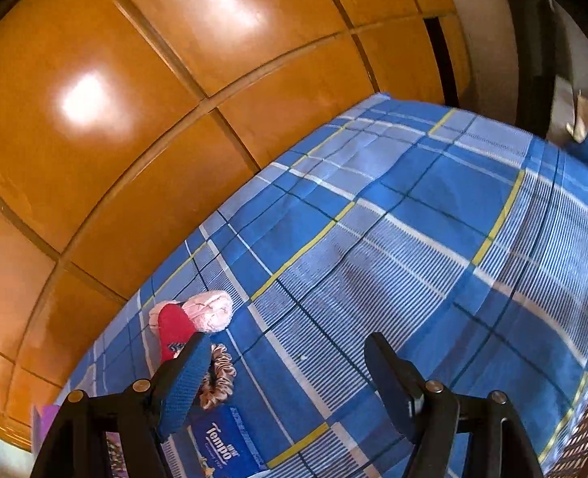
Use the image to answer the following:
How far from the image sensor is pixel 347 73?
1.562ft

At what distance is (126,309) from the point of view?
14.97 inches

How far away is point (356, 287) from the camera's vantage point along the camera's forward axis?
0.733ft

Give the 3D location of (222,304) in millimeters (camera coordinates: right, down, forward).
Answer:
(-75, 67, 247)

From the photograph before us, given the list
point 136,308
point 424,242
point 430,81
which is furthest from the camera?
point 430,81

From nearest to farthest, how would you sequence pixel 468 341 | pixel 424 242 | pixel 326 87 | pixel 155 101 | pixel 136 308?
1. pixel 468 341
2. pixel 424 242
3. pixel 155 101
4. pixel 136 308
5. pixel 326 87

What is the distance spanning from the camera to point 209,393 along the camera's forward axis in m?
0.19

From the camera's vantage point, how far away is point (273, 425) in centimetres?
16.7

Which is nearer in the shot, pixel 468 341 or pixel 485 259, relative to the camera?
pixel 468 341

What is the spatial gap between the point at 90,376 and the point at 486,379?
598 millimetres

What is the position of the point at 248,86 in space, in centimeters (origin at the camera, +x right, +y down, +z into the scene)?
(-8.0, -28.1, 39.1)

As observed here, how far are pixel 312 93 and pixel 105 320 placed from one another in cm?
65.0

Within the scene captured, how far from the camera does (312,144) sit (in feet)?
1.43

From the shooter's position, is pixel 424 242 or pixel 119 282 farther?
pixel 119 282

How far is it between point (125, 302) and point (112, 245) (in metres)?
0.14

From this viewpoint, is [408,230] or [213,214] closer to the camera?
[408,230]

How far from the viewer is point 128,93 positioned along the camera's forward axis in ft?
0.94

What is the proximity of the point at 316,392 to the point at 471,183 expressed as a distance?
0.901 ft

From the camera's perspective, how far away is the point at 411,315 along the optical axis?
182mm

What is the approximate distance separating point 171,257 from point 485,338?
46.2 centimetres

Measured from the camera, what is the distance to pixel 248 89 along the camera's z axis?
39.4 cm

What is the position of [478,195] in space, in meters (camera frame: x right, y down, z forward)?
(0.204, -0.054, 0.220)

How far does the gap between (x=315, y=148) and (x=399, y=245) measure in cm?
26.0
